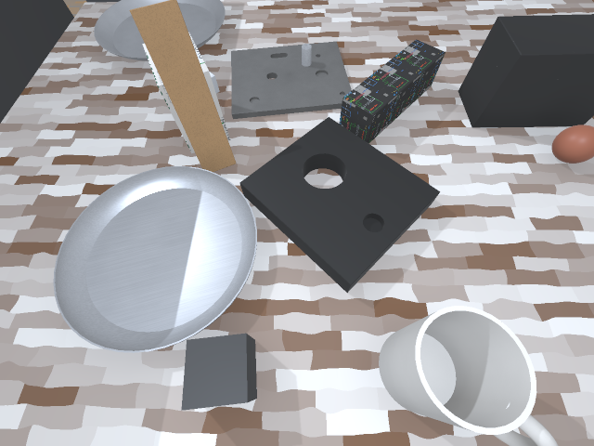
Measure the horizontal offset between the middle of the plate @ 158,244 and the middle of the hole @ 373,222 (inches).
8.4
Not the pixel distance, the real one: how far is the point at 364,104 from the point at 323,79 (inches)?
4.7
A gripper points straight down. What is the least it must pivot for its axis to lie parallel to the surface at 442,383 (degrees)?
90
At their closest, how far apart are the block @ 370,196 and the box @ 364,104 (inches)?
0.5
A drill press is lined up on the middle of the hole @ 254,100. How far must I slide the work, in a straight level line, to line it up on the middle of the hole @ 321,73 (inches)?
4.3
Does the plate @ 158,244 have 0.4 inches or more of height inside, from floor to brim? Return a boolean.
True
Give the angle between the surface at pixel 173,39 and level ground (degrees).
68
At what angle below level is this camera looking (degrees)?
62
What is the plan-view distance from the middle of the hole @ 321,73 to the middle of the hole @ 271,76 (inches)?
2.9
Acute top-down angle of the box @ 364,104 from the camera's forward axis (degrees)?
46
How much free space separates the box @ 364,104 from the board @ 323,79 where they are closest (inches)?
0.5
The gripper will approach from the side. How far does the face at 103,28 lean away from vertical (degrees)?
48
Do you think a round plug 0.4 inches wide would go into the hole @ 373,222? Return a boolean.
True
